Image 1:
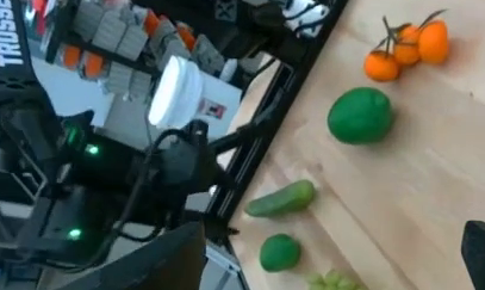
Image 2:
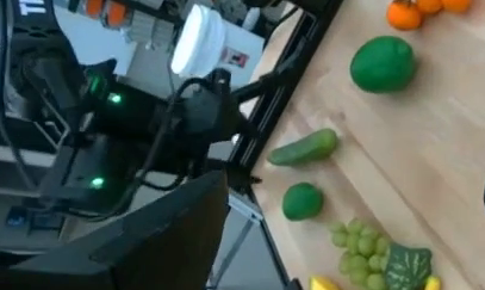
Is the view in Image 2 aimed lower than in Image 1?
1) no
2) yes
2

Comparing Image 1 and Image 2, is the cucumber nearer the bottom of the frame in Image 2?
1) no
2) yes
1

